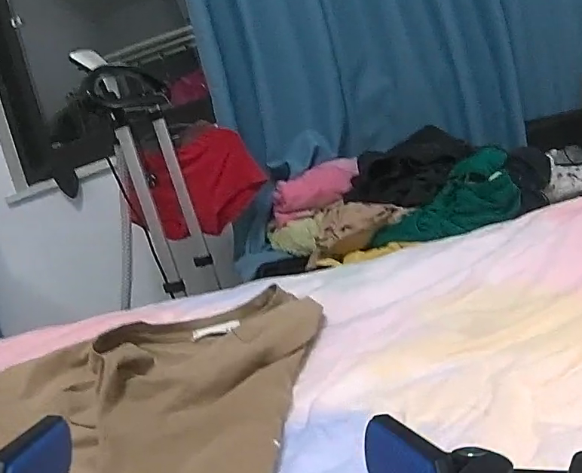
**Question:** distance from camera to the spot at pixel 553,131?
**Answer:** 1.63 metres

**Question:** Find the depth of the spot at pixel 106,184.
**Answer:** 1.79 metres

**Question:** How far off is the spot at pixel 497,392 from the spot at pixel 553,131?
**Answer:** 1.48 metres

